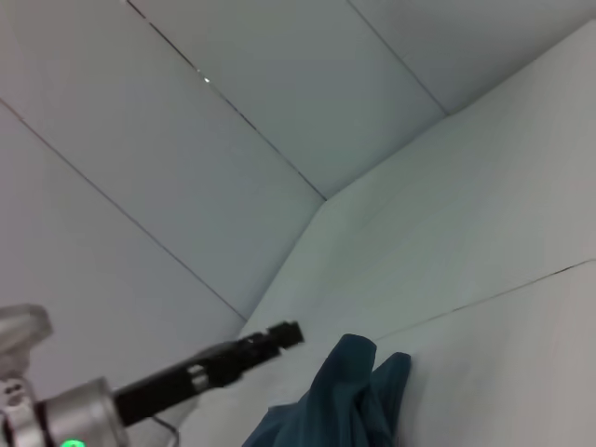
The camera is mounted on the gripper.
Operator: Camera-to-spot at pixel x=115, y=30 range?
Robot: 1.153 meters
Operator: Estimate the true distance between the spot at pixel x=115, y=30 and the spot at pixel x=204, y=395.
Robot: 0.740 meters
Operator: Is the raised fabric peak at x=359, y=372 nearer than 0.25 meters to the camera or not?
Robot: no
